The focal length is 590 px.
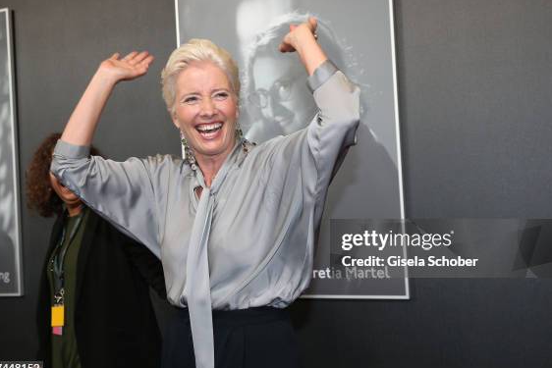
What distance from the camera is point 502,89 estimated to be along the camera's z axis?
2.43 meters

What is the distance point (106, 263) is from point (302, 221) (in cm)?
108

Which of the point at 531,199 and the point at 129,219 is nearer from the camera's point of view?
the point at 129,219

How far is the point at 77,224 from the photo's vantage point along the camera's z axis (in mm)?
2456

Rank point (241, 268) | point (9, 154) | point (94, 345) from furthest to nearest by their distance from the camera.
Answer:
point (9, 154)
point (94, 345)
point (241, 268)

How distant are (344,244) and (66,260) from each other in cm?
117

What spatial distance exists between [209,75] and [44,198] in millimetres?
1451

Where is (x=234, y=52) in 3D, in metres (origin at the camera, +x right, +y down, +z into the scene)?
(-0.20, -0.62, 2.76)

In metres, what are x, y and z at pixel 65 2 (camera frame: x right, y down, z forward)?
(-1.12, -0.97, 3.13)

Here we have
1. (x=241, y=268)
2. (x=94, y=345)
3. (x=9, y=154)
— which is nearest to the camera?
(x=241, y=268)

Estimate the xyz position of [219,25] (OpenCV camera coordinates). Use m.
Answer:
(-0.27, -0.75, 2.78)

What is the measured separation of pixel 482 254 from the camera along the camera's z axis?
7.99 feet

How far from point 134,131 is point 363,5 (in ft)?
4.24

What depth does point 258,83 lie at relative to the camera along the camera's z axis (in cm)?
272

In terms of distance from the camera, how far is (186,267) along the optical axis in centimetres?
155

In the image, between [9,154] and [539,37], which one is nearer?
[539,37]

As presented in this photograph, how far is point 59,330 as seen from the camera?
2336mm

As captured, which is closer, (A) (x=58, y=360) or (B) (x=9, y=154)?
(A) (x=58, y=360)

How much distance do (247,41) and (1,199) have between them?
5.26 ft

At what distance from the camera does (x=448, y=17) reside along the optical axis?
250cm

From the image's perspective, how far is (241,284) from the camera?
1.50 m

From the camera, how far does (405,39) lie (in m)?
2.56

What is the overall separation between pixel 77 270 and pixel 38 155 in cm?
66
